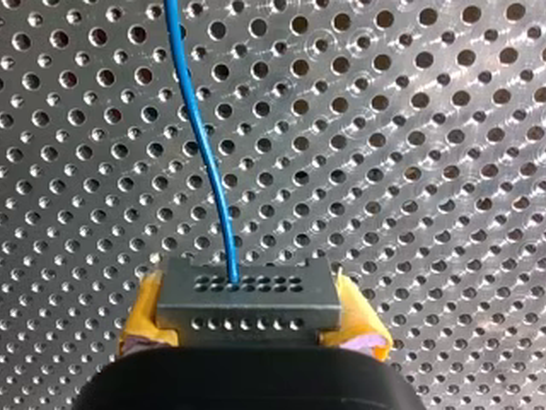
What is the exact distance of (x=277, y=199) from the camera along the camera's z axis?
0.967ft

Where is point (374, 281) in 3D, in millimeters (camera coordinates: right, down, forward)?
(62, 47, 319)

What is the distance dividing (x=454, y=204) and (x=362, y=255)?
2.31 inches

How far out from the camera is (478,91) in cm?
26.7

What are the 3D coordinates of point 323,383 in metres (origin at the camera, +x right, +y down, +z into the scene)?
(0.007, 0.027, 0.077)

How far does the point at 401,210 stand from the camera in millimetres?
298

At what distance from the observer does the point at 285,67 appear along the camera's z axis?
26.2 centimetres

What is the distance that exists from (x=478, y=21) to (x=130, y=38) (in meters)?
0.168

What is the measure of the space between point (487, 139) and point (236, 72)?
13.6cm

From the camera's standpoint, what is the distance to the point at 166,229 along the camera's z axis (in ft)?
0.996

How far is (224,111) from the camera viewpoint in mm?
277

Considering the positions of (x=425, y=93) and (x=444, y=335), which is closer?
(x=425, y=93)

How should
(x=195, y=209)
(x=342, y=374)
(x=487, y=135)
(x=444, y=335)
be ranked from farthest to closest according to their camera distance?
(x=444, y=335) > (x=195, y=209) > (x=487, y=135) > (x=342, y=374)

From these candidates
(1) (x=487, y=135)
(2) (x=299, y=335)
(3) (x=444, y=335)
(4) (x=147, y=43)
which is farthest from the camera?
(3) (x=444, y=335)

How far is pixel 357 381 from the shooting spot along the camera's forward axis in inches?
3.06

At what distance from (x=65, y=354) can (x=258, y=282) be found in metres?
0.280

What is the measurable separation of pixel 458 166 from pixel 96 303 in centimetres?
23.5

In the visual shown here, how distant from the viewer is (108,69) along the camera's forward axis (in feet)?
0.862

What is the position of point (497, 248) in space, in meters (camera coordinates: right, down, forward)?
(0.131, 0.026, 0.310)

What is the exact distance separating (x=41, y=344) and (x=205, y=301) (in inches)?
11.24

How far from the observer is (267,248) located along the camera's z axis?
0.309m

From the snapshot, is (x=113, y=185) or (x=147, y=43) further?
(x=113, y=185)

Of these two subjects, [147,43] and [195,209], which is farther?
[195,209]
